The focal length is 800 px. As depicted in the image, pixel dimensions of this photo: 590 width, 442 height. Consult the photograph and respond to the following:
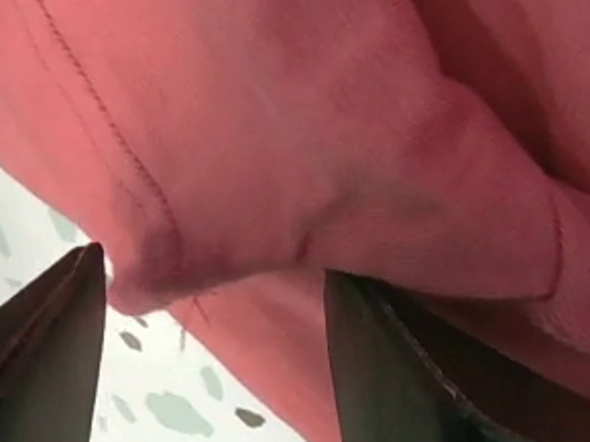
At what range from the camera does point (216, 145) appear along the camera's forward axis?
0.437 feet

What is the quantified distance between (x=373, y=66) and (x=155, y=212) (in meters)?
0.060

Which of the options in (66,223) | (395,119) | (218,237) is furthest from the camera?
(66,223)

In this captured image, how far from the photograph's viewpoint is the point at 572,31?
101 mm

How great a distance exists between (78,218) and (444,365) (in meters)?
0.101

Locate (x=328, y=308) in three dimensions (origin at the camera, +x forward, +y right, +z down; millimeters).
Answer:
(145, 6, 15)

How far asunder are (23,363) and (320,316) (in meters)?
0.075

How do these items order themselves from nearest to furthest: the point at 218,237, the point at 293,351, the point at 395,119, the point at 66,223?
the point at 395,119 → the point at 218,237 → the point at 293,351 → the point at 66,223

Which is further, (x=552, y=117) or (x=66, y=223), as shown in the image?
(x=66, y=223)

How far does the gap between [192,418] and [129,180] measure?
107mm

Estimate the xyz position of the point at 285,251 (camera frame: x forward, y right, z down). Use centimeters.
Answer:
(13.0, -0.2, 0.5)

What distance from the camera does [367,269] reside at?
0.117 metres

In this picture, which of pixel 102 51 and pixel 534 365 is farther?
pixel 102 51

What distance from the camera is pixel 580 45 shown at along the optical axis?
10.1cm

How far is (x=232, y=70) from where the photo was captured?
0.391 ft

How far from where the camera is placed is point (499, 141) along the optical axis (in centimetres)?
10.5

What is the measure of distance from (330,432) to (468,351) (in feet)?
0.265

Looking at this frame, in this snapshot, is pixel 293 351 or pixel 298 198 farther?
pixel 293 351

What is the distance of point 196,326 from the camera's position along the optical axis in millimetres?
183

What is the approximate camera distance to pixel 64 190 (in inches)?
6.61

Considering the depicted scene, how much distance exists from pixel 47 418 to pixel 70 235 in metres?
0.133

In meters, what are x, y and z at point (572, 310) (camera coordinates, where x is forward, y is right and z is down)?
(0.102, 0.034, 0.011)

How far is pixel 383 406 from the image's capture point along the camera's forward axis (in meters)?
0.100
